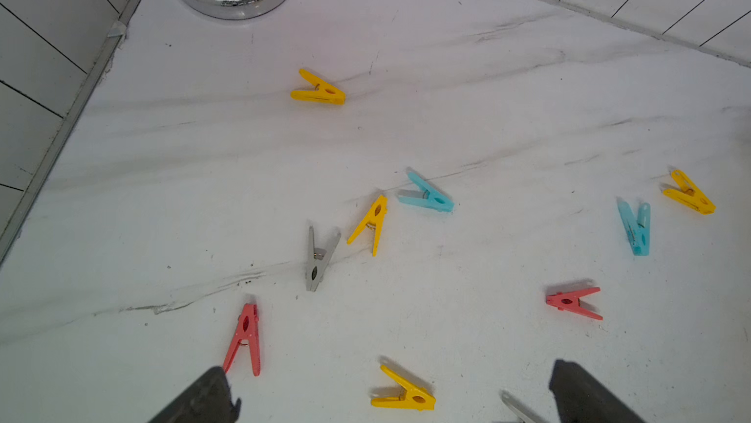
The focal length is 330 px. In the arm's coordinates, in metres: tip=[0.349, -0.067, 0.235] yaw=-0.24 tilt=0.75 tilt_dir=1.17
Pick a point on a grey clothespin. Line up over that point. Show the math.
Grey clothespin: pixel (320, 254)
Spot straight below the gripper: (346, 314)
Gap right in the image ≈ -0.026 m
Gap up in the image ≈ 0.051 m
Image right, in the arm's axes = (cos(yaw), sin(yaw)) = (cos(-0.24), sin(-0.24)) = (0.971, -0.238)
Image up, in the arm's axes = (-sin(yaw), cos(yaw)) = (0.238, 0.971)
Move = gap right · image right + gap up · image up = -0.026 · (0.971, -0.238) + 0.051 · (0.238, 0.971) = (-0.013, 0.056) m
New position = tip + move = (0.349, -0.067) + (-0.013, 0.056) = (0.336, -0.011) m
Distance to move = √((-0.013)² + 0.056²) = 0.057 m
Lined up to begin with (within 0.02 m)? 0.057 ≥ 0.02, so no
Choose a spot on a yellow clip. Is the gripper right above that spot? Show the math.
Yellow clip: pixel (327, 95)
Spot straight below the gripper: (346, 314)
Gap right in the image ≈ -0.027 m
Gap up in the image ≈ 0.206 m
Image right, in the arm's axes = (cos(yaw), sin(yaw)) = (cos(-0.24), sin(-0.24)) = (0.971, -0.238)
Image up, in the arm's axes = (-sin(yaw), cos(yaw)) = (0.238, 0.971)
Move = gap right · image right + gap up · image up = -0.027 · (0.971, -0.238) + 0.206 · (0.238, 0.971) = (0.023, 0.206) m
New position = tip + move = (0.349, -0.067) + (0.023, 0.206) = (0.372, 0.139) m
Distance to move = √(0.023² + 0.206²) = 0.207 m
Lined up (within 0.02 m)? 0.207 ≥ 0.02, so no
